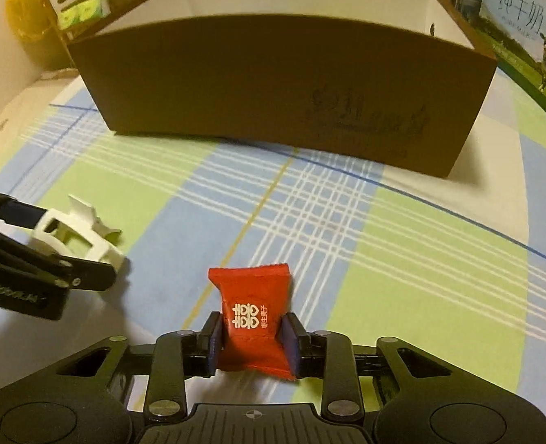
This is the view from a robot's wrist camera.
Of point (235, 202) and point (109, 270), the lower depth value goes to point (109, 270).
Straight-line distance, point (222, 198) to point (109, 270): 10 centimeters.
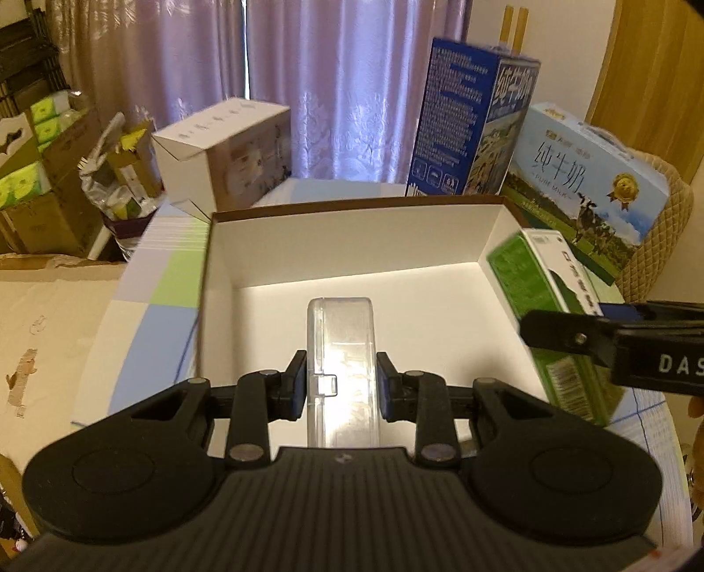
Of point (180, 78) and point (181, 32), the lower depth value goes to point (181, 32).
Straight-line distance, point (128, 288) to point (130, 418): 40 centimeters.
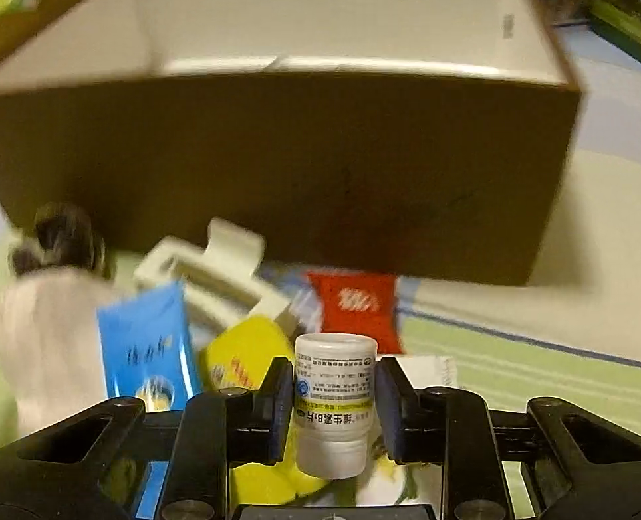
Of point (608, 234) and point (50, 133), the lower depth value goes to point (50, 133).
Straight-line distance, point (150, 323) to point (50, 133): 12 centimeters.
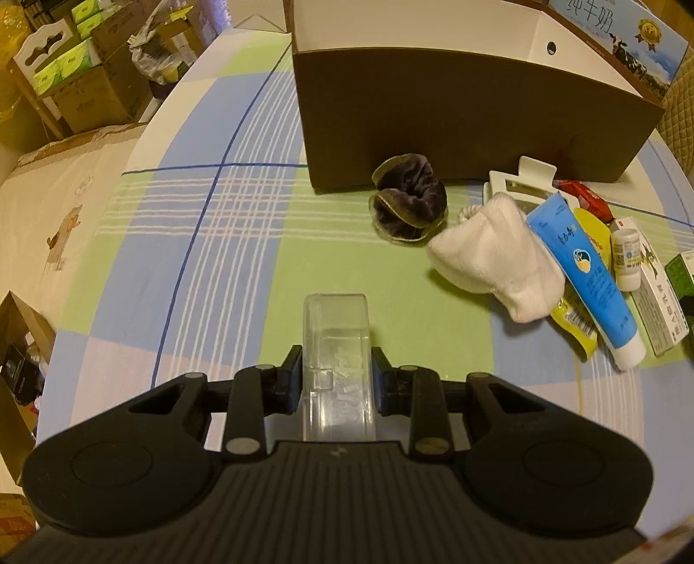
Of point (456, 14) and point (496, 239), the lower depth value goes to point (496, 239).
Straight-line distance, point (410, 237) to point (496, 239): 7 centimeters.
